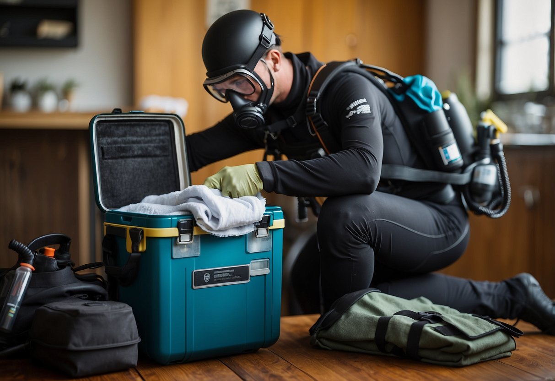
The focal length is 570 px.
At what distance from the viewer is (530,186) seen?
8.63 ft

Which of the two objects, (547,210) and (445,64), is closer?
(547,210)

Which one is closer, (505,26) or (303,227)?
(303,227)

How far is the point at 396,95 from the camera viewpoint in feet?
5.60

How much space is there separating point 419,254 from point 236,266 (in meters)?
0.56

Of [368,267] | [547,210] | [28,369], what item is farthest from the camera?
[547,210]

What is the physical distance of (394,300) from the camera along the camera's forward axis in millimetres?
1467

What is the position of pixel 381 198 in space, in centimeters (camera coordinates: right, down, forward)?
(28, 2, 151)

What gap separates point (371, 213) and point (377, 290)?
20cm

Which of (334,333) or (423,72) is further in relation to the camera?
(423,72)

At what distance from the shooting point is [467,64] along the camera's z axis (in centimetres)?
391

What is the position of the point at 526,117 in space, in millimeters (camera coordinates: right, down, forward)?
(1383, -405, 3143)

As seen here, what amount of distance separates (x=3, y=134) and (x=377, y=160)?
2654 mm

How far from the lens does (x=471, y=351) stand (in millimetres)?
1247

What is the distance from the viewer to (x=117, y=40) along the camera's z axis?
364 centimetres

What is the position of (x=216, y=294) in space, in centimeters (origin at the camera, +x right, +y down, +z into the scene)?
(-14, 24, 130)

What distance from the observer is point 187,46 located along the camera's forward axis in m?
3.55

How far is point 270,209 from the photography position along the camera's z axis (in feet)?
4.53

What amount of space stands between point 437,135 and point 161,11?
7.87 ft

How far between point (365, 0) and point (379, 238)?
2.87m

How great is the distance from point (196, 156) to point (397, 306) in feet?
2.49

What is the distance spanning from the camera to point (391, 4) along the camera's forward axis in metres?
4.03

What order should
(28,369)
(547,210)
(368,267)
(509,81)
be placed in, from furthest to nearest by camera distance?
(509,81) > (547,210) > (368,267) > (28,369)
